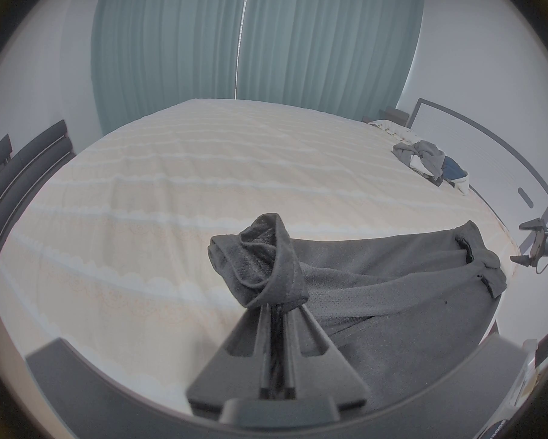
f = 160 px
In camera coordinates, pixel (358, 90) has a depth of 1132 millimeters.
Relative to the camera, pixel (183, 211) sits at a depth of 164 millimeters.
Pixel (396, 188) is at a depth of 291 millimeters.
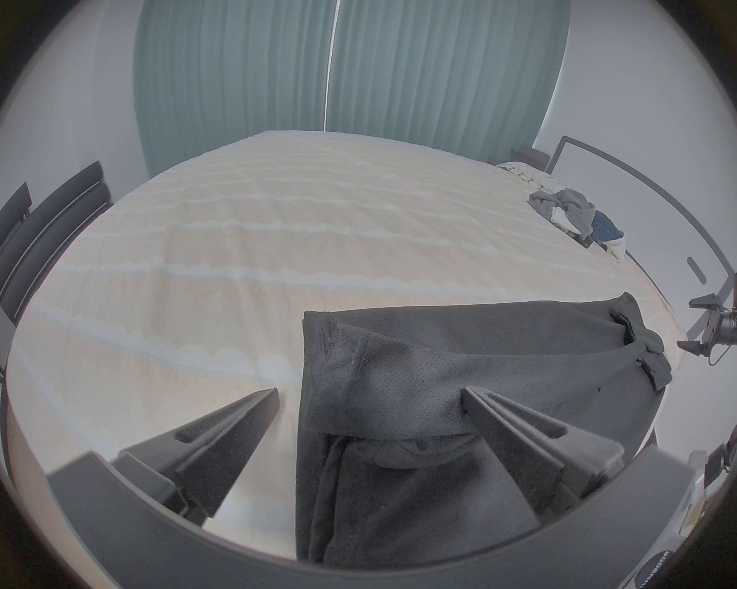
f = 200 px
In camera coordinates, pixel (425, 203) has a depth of 301 millimeters.
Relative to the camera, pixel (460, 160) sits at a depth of 869 millimeters.
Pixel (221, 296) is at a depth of 132 millimeters.
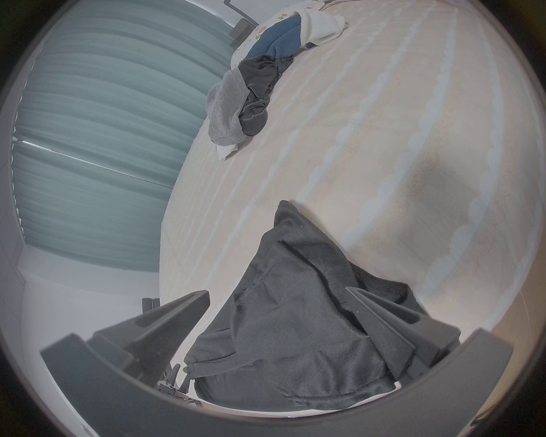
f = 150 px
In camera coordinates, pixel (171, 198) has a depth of 1096 millimeters.
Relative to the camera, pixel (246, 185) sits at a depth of 268 millimeters.
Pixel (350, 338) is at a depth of 85 millimeters.
